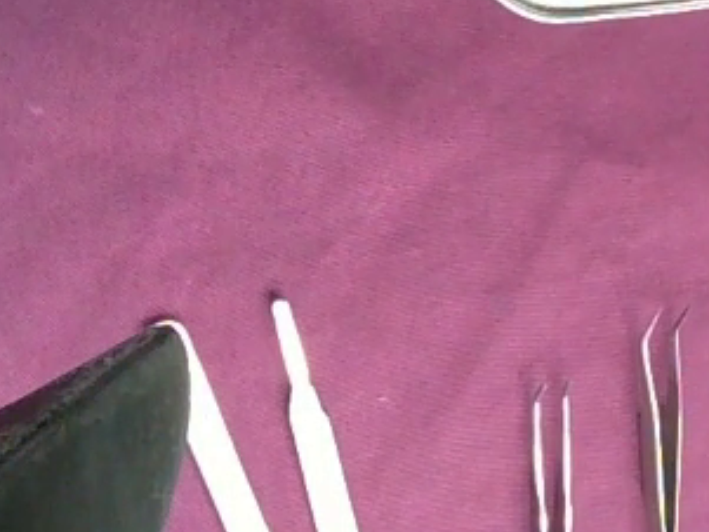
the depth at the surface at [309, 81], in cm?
23.0 cm

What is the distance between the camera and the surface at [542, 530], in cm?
28.7 cm

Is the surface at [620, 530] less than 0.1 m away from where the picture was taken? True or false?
false

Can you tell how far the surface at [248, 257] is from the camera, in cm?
23.7 cm

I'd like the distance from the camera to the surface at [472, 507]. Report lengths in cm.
27.8 cm

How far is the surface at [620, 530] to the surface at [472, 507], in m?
0.053 m

